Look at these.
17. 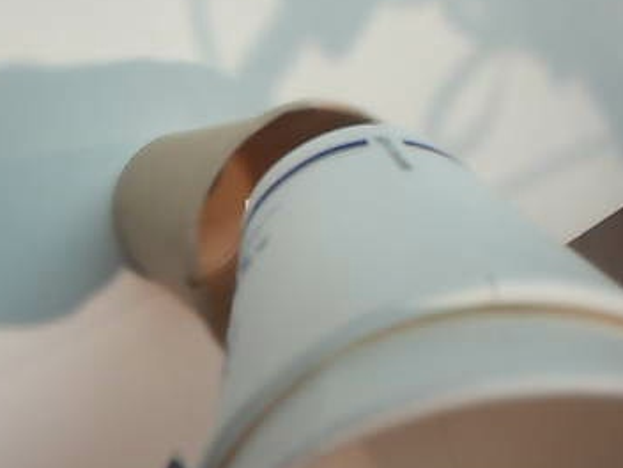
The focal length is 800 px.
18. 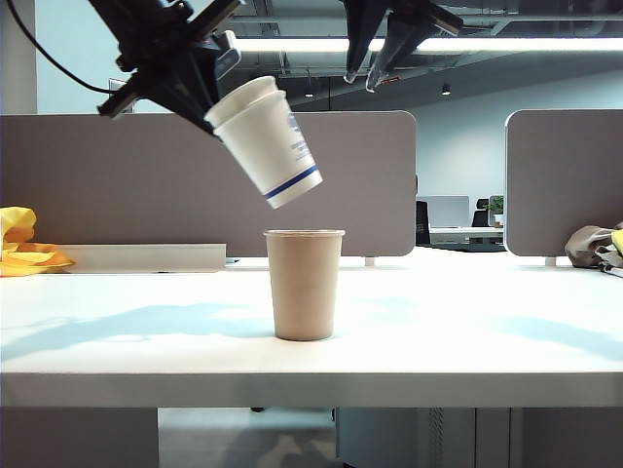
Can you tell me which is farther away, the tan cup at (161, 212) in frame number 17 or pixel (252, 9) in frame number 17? pixel (252, 9) in frame number 17
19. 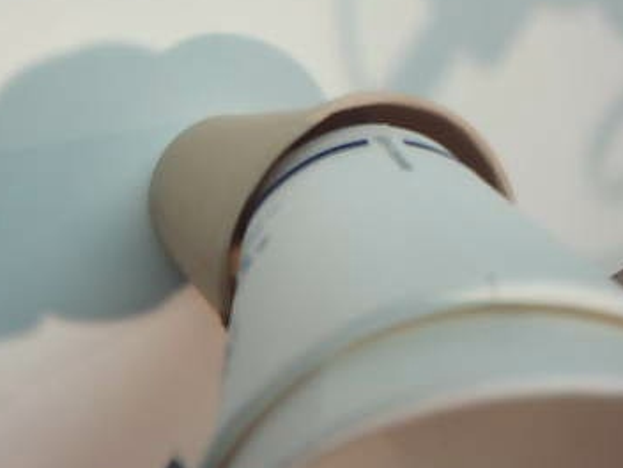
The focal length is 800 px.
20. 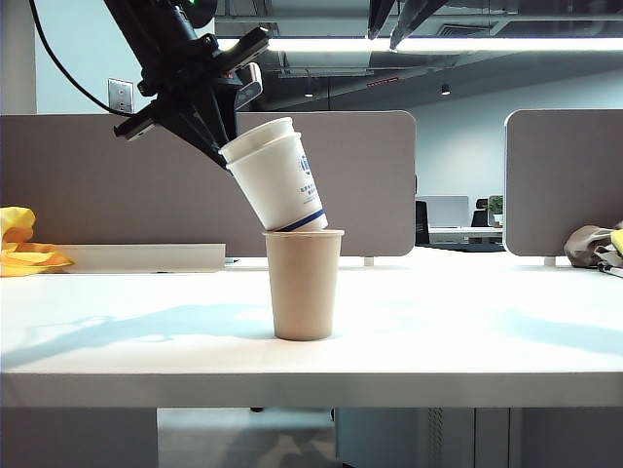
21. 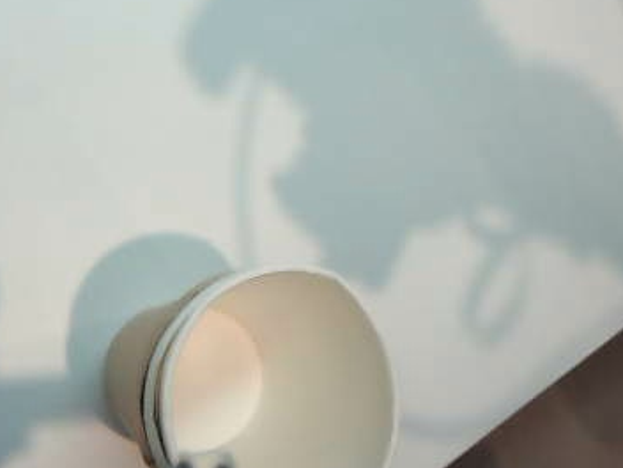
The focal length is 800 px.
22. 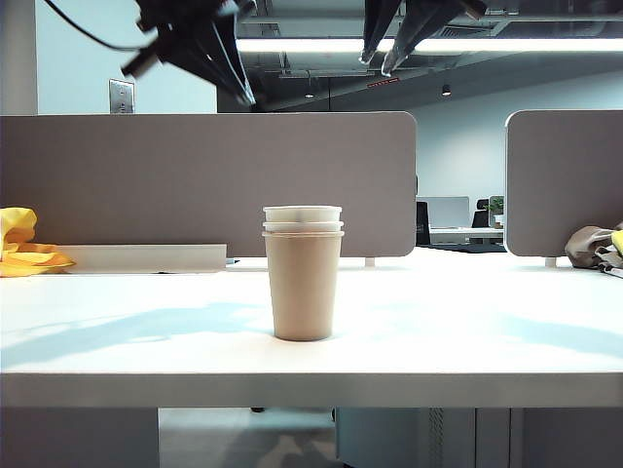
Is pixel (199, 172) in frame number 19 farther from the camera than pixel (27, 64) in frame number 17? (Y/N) N
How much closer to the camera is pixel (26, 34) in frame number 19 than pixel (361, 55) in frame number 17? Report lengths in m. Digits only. 0.104
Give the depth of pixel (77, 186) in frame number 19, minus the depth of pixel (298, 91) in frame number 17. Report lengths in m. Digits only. -0.074
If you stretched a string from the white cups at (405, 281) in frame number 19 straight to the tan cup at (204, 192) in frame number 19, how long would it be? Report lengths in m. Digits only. 0.101
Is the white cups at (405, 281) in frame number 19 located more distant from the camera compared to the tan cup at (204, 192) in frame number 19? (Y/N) N
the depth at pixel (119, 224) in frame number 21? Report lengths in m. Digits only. 0.323
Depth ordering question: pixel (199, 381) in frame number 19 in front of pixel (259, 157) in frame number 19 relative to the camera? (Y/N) N
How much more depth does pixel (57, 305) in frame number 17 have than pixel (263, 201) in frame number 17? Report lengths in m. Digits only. 0.124
